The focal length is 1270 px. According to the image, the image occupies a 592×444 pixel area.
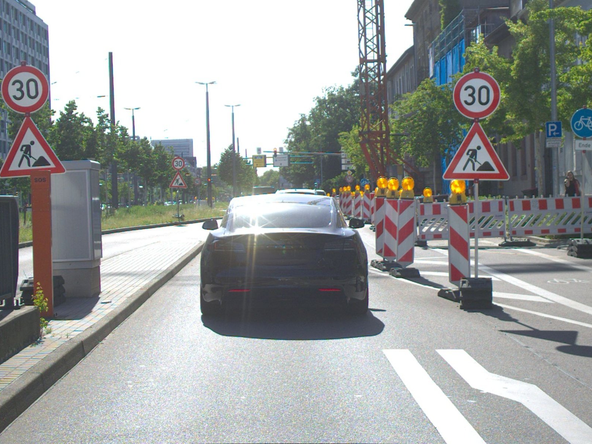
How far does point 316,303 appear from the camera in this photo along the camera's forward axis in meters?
13.8

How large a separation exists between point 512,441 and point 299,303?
6.05 meters

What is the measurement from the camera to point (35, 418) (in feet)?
28.0

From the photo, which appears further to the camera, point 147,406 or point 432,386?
point 432,386

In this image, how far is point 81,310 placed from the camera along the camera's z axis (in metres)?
15.1

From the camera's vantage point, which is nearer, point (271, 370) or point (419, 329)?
point (271, 370)

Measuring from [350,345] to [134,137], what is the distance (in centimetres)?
6666

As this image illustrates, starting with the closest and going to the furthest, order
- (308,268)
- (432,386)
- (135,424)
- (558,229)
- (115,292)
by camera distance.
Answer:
(135,424)
(432,386)
(308,268)
(115,292)
(558,229)

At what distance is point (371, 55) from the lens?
63288 millimetres

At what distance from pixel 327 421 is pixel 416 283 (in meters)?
11.7

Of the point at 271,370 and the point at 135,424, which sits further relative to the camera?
the point at 271,370

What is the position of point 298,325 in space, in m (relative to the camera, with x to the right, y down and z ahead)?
(0.02, 1.14, 14.18)

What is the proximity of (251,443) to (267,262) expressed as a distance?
5.98 meters

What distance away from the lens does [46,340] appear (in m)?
11.4

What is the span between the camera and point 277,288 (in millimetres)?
13865

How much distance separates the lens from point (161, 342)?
41.0 feet

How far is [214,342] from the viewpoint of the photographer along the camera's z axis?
497 inches

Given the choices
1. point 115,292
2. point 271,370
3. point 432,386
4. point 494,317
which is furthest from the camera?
point 115,292

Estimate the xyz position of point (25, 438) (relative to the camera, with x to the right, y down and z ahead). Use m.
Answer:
(-1.68, 1.34, 7.87)

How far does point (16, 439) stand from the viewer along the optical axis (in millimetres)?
7847

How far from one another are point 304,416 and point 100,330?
169 inches

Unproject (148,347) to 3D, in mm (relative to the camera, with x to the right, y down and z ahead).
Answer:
(-1426, 1206, 12260)

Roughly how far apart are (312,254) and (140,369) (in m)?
3.48
